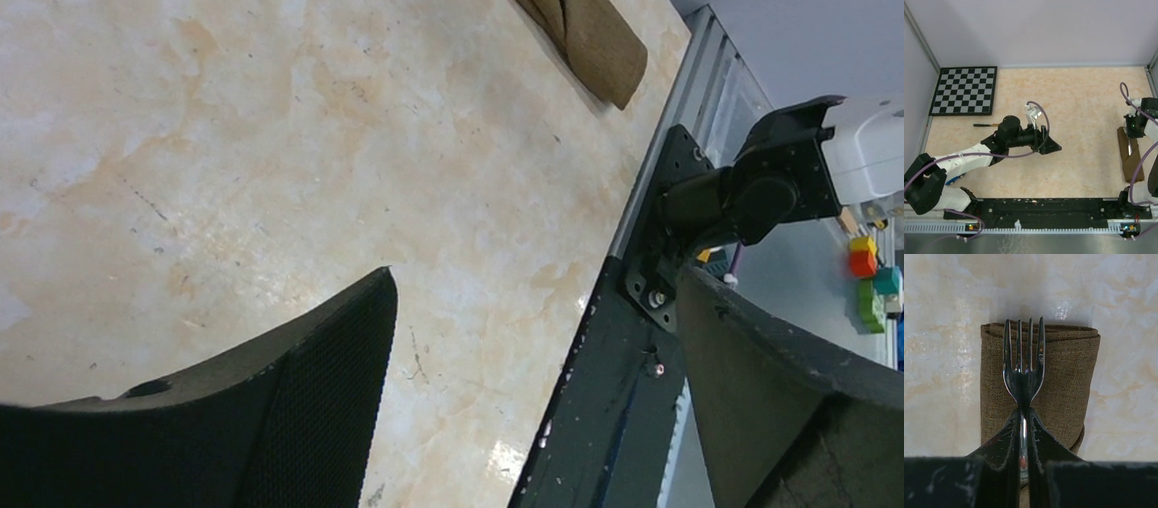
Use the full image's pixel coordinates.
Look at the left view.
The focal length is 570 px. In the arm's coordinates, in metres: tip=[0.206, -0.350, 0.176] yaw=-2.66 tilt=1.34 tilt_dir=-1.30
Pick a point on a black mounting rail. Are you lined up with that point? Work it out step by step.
Black mounting rail: pixel (614, 405)
Spot straight below the gripper: (301, 350)
Gap right in the picture ~ 0.221 m
Gap up in the picture ~ -0.015 m
Picture right, in the arm's axes = (cos(yaw), sin(yaw)) = (cos(-2.66), sin(-2.66)) = (-0.886, -0.463)
Picture up, in the arm's axes = (-sin(yaw), cos(yaw)) = (0.463, -0.886)
Move = gap right * picture right + gap up * picture up = 0.221 * (-0.886, -0.463) + (-0.015) * (0.463, -0.886) = (-0.203, -0.089) m
New position = tip + move = (0.206, -0.350) + (-0.203, -0.089) = (0.003, -0.439) m
Length of the move = sqrt((-0.203)**2 + (-0.089)**2) = 0.222 m
Lined up (within 0.02 m)? 0.222 >= 0.02, so no
